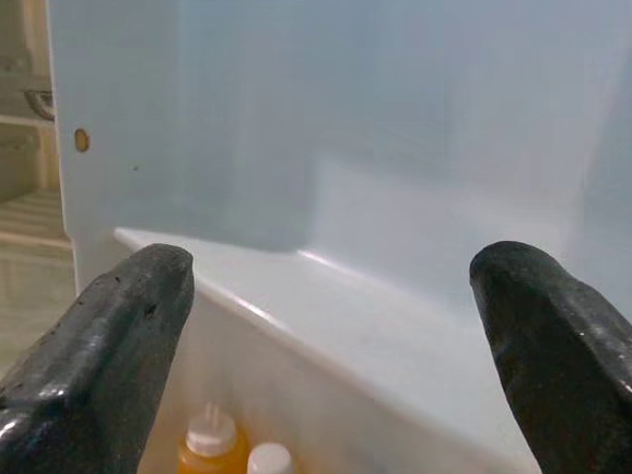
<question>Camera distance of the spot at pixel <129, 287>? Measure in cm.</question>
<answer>7.1 cm</answer>
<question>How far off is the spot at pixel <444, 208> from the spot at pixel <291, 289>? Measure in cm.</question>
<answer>8.7 cm</answer>
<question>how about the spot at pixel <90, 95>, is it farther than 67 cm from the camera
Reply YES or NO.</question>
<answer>NO</answer>
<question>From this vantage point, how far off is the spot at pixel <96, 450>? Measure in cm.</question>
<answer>5.9 cm</answer>
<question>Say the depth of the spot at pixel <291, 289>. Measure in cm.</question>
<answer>23.1 cm</answer>
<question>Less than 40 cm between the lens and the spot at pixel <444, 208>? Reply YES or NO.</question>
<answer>YES</answer>
